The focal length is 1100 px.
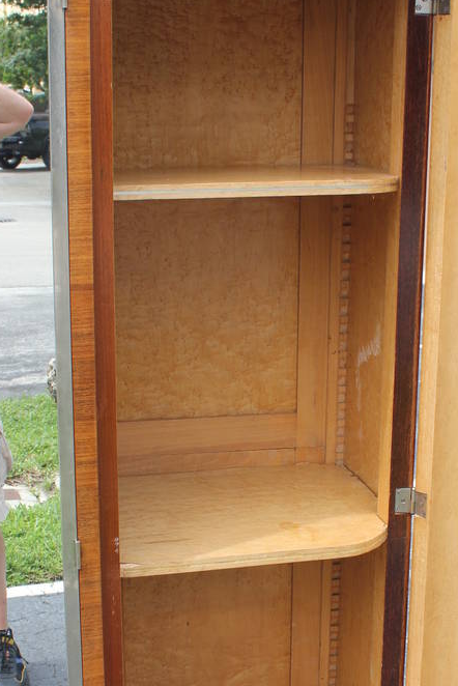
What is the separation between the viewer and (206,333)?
2.19m

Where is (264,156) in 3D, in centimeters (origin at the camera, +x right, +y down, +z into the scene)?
(7, -36, 217)

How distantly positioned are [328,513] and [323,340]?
0.39 metres

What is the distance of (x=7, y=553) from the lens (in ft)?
6.58

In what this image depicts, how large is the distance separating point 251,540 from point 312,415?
0.43 meters

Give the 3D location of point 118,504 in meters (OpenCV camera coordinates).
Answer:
(-0.19, 0.27, 1.84)

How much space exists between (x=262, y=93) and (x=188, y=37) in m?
0.17

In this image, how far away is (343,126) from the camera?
2.17m

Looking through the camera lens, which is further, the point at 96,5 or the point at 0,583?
the point at 0,583

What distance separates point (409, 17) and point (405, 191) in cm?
27

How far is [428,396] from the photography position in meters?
1.86

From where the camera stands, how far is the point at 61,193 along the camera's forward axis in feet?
5.34

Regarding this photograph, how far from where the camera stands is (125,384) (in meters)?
2.17

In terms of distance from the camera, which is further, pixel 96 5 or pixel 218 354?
pixel 218 354

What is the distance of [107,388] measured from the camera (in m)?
1.69

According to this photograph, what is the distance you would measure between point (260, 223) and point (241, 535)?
0.63 meters

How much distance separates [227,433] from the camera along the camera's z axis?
2245 millimetres

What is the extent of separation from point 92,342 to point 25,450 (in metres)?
0.31

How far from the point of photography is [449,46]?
5.84 ft

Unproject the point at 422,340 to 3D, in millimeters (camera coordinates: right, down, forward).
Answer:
(329, -5, 1866)
